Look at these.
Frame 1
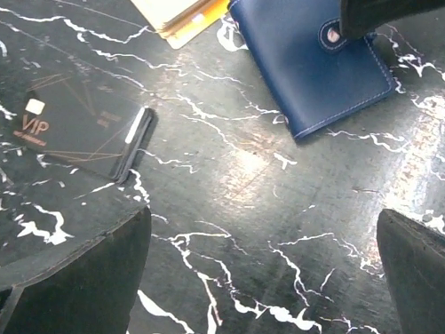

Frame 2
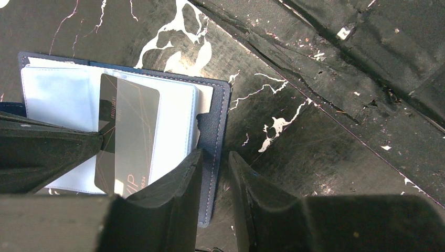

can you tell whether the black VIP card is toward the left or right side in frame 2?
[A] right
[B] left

B

